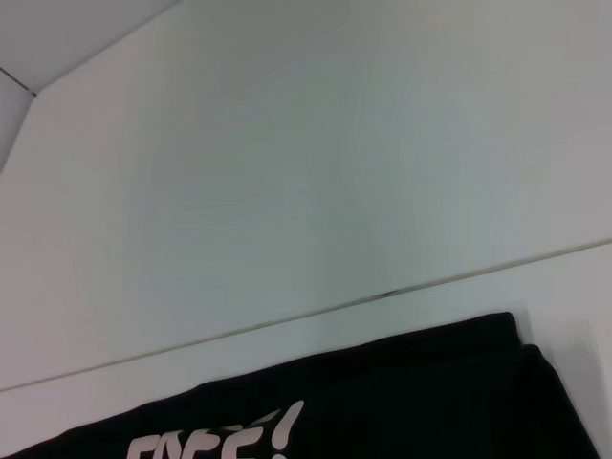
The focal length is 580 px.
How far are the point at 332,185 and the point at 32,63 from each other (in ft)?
2.520

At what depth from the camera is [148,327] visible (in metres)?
0.544

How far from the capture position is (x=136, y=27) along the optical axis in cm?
96.5

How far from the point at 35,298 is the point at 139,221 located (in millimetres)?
168

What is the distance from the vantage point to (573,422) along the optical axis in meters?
0.299

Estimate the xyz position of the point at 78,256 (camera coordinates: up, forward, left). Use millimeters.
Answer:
(-30, 688, 275)

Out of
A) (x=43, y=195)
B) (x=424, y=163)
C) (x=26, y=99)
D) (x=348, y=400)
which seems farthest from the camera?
(x=26, y=99)

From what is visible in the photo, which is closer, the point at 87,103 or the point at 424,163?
the point at 424,163

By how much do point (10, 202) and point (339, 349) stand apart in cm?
69.9

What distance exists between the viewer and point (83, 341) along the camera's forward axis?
0.592m

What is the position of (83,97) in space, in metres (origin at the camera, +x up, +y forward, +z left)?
(0.218, 0.946, 0.370)

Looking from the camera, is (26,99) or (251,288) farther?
(26,99)

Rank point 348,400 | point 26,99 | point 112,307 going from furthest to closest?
point 26,99 → point 112,307 → point 348,400

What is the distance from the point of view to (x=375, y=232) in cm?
44.5

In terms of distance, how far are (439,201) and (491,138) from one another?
2.39 inches

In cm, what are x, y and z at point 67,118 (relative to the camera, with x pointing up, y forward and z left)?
(18.2, 93.7, 39.3)

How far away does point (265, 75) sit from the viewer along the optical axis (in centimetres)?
66.2

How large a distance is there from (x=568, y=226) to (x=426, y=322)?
10.6 cm

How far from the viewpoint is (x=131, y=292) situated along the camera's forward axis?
1.937 ft

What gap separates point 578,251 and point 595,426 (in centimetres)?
10.2

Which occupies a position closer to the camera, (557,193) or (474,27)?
(557,193)

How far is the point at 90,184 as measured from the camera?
2.526 feet

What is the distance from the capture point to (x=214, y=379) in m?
0.463
